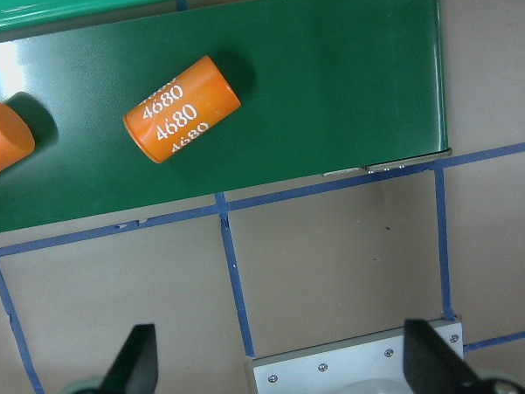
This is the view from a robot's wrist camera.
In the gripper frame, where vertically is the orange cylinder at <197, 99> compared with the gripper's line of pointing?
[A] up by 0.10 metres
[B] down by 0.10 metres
A

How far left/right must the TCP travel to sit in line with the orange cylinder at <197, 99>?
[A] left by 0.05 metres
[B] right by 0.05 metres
A

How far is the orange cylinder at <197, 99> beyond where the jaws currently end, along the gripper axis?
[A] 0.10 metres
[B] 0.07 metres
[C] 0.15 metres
C

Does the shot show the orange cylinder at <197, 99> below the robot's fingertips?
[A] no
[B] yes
A

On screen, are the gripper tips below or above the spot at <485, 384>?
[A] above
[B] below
A

